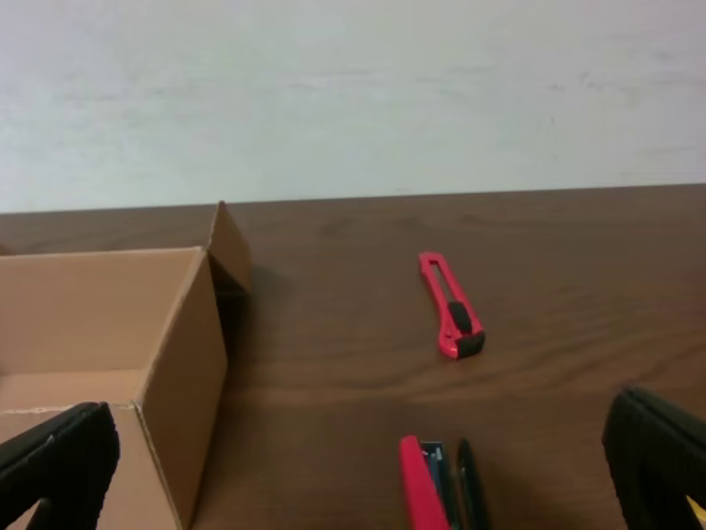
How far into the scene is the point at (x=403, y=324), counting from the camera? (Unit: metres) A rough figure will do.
0.40
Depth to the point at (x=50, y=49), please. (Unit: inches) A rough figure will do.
20
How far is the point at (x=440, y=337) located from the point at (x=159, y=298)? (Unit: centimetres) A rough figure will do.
21
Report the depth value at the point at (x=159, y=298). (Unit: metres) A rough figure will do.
0.33
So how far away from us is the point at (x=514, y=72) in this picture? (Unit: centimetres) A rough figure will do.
55
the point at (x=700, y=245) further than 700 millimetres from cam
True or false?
false
